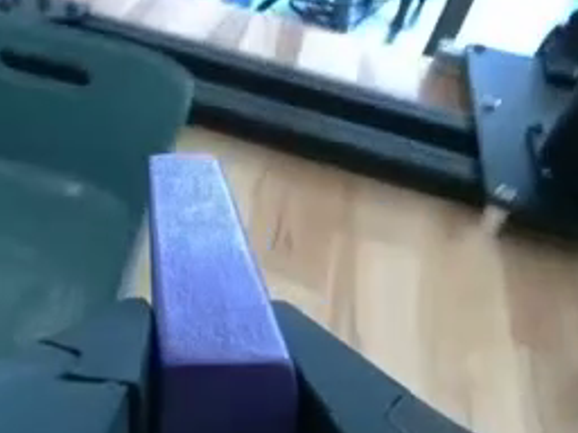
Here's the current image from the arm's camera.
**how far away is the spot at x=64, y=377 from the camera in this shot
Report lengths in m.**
approx. 0.077 m

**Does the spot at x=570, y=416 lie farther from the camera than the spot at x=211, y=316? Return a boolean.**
true

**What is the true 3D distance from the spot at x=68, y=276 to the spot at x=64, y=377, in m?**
approx. 0.239 m

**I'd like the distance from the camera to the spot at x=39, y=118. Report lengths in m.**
approx. 0.328 m

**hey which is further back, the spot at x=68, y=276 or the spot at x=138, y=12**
the spot at x=138, y=12

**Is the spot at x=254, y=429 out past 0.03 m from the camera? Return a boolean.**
true

